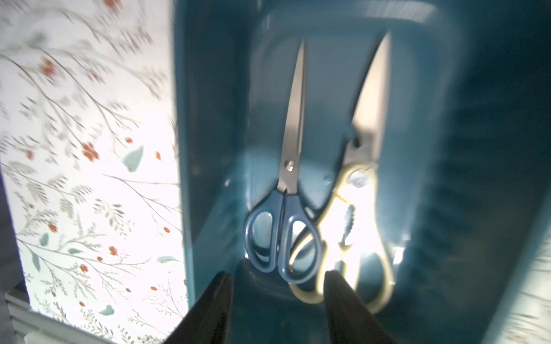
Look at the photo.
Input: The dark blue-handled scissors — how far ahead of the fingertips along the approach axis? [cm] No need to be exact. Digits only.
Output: 6
